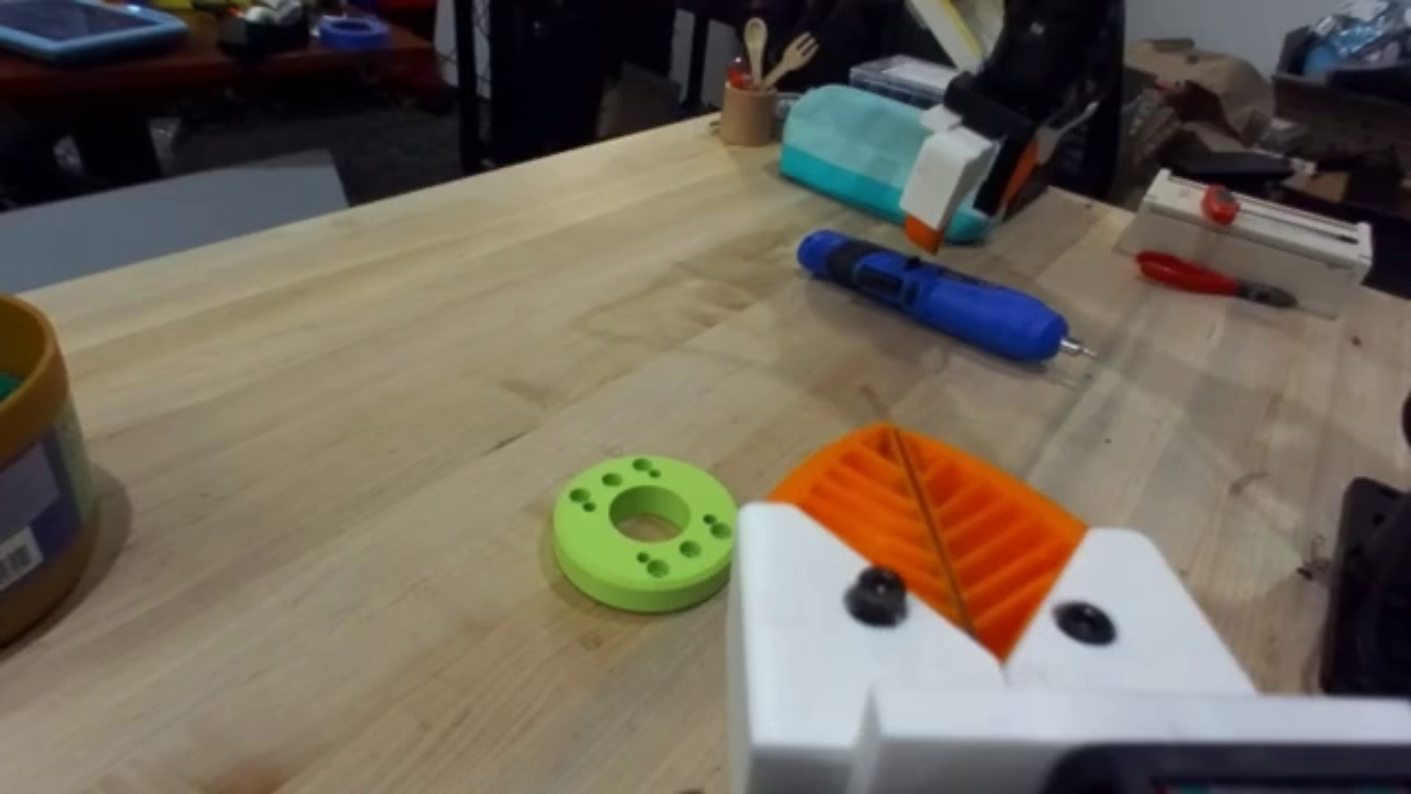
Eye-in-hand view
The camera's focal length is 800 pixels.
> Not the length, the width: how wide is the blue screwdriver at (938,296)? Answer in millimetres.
44 mm
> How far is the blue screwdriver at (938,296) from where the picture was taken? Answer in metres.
0.547 m
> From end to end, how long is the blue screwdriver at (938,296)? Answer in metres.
0.196 m
